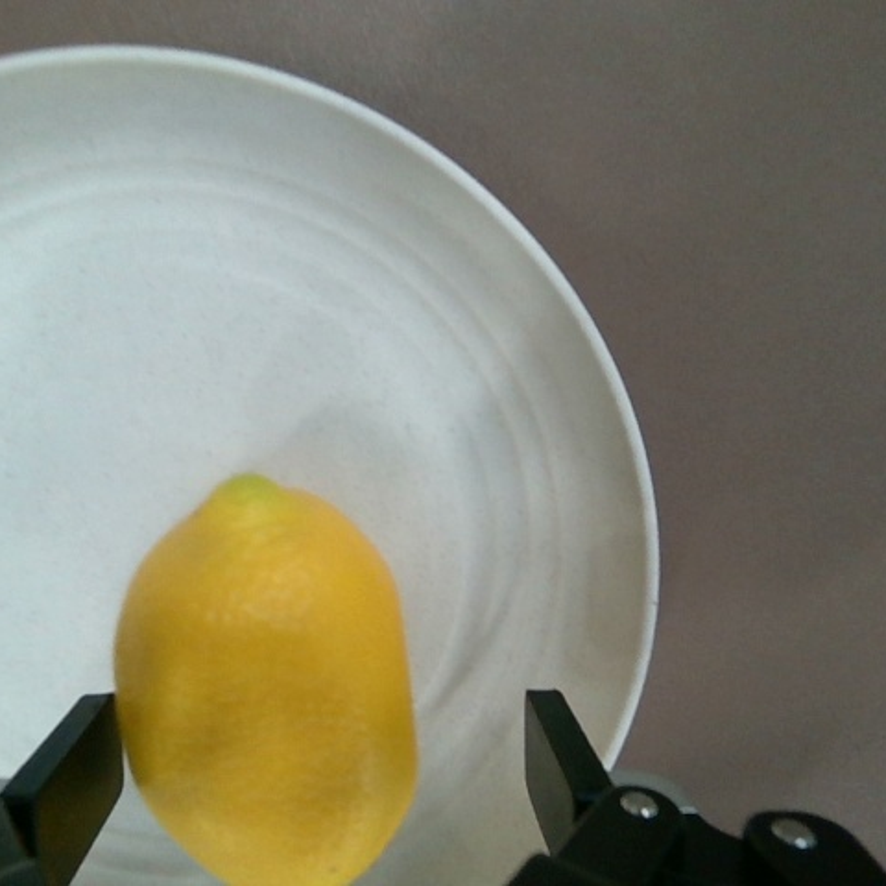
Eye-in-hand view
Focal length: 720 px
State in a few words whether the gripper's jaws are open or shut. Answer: Open, spread apart
how far is the lemon at (266, 704) off the gripper centerline, left or right? Answer in a sentence. Answer: The side offset from the fingertips to the lemon at (266, 704) works out to 9 mm left.
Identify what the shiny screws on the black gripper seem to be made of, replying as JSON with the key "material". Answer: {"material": "metal"}
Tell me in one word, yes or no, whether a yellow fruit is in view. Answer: Yes
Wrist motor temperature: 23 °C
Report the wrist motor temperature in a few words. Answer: 23 °C
